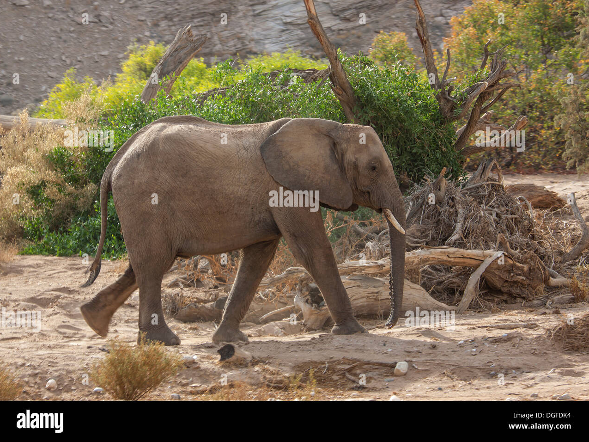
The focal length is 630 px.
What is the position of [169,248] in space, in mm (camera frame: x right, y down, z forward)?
(-1327, 292, 6737)

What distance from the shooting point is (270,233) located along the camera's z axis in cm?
682

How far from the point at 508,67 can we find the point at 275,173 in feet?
55.2

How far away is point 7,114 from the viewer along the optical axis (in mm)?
30250

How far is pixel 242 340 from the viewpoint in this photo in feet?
23.5

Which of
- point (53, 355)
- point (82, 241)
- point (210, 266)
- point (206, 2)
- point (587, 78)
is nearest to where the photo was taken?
point (53, 355)

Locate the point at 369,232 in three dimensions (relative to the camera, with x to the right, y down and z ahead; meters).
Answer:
(1.28, 0.20, 10.75)

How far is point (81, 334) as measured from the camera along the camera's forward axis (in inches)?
309

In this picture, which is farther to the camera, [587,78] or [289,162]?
[587,78]

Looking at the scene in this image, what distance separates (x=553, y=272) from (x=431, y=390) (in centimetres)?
534

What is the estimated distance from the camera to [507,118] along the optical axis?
64.2ft

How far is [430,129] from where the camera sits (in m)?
12.1

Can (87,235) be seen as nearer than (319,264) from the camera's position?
No

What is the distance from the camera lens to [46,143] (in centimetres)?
1461

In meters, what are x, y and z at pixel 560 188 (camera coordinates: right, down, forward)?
(6.43, -0.78, 15.31)

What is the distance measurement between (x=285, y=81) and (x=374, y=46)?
13.8 metres

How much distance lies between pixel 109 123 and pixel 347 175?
33.9ft

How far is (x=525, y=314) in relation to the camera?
8.21m

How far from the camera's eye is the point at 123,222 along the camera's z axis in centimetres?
678

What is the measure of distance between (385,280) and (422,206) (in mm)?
2533

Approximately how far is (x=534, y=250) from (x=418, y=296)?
109 inches

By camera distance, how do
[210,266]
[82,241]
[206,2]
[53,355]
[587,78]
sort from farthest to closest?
1. [206,2]
2. [587,78]
3. [82,241]
4. [210,266]
5. [53,355]
